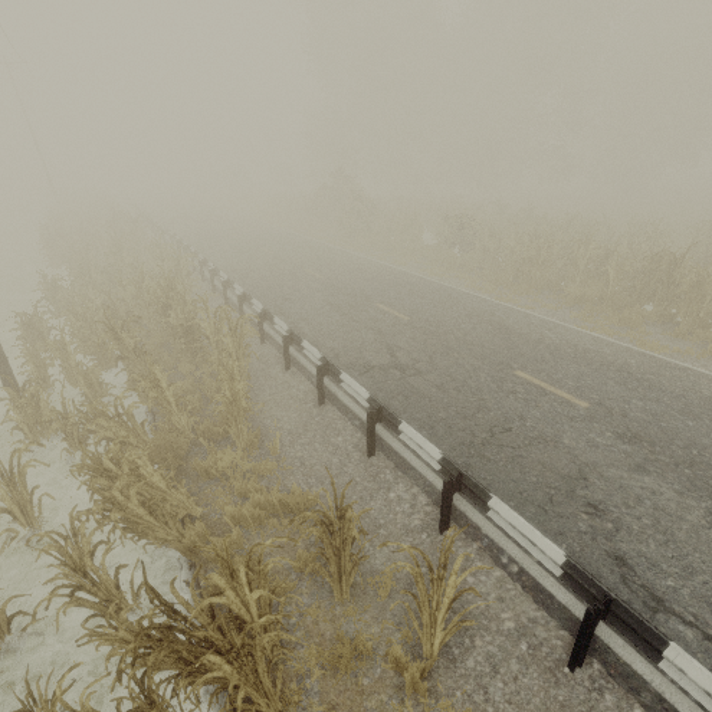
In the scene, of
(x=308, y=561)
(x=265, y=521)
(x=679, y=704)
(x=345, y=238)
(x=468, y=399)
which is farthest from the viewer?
(x=345, y=238)

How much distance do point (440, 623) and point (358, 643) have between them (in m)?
0.89

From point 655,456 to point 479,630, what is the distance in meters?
4.30

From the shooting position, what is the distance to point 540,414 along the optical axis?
331 inches

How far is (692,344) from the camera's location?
1207cm

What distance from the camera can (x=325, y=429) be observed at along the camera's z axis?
856cm

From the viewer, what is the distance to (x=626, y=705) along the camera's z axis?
4.08 meters

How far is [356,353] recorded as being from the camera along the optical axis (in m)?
11.3

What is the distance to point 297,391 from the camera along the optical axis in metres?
9.96

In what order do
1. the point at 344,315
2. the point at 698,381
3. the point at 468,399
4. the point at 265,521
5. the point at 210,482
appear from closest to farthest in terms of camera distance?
the point at 265,521, the point at 210,482, the point at 468,399, the point at 698,381, the point at 344,315

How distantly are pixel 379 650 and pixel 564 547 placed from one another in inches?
105

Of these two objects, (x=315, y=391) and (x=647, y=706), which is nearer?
(x=647, y=706)

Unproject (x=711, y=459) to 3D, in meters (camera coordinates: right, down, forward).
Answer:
(5.37, 1.60, 7.12)

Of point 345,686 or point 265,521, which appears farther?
point 265,521

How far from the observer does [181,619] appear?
378cm

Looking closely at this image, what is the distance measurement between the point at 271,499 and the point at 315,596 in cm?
161

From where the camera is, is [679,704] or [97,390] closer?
[679,704]

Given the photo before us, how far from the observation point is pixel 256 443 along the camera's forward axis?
772 centimetres

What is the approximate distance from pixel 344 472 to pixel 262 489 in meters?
1.38

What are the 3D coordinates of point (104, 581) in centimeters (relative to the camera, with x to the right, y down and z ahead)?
(-282, 253, 483)
